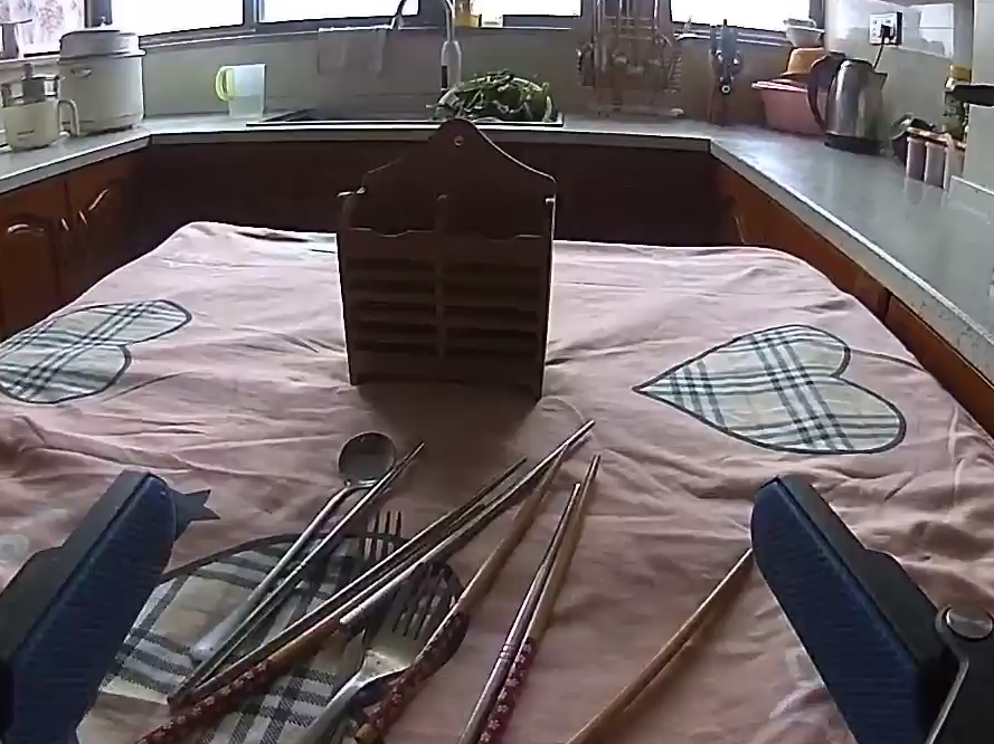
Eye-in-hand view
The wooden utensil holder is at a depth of 0.457 m.
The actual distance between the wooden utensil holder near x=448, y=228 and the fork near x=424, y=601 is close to 0.247 m.
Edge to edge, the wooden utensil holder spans 0.144 m.
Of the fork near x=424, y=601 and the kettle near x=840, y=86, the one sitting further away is the kettle.
